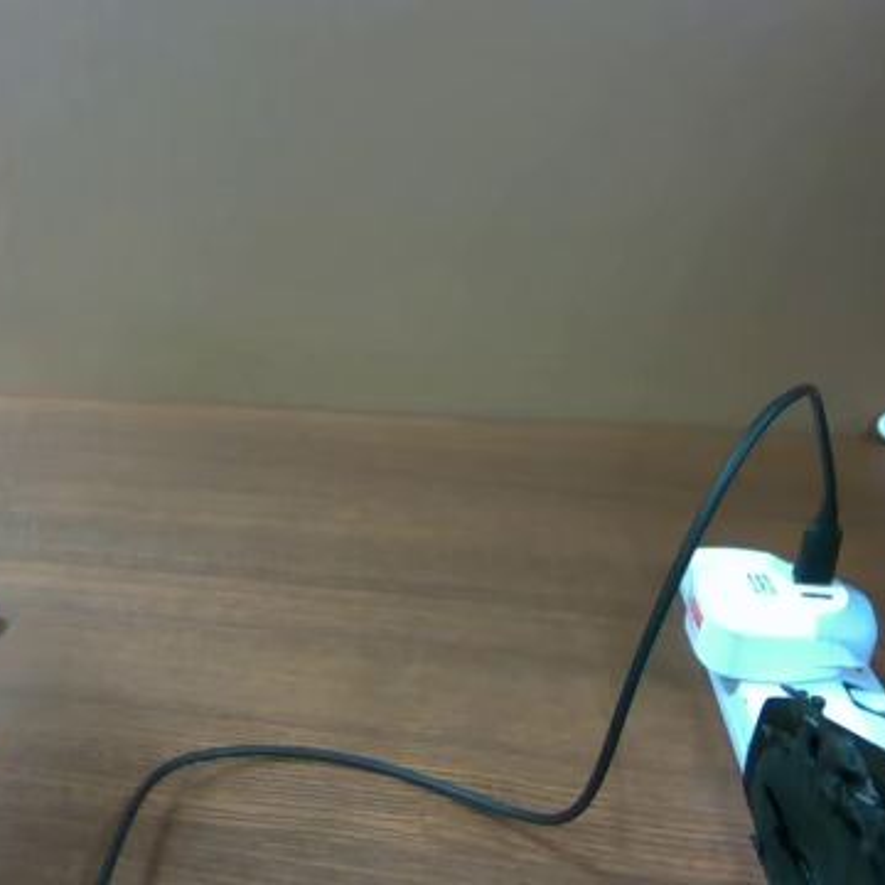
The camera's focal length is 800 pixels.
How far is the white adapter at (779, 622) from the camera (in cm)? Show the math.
Real size ≈ 5.3 cm
Opposite edges: (779, 559), (779, 682)
Size in the image = 682 - 559 = 123 px
Distance from the camera = focal length × real size / size in the image = 800 × 5.3 / 123 = 34.5 cm
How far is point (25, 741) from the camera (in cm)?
33.5
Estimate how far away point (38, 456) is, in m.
0.580
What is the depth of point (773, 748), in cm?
9.0
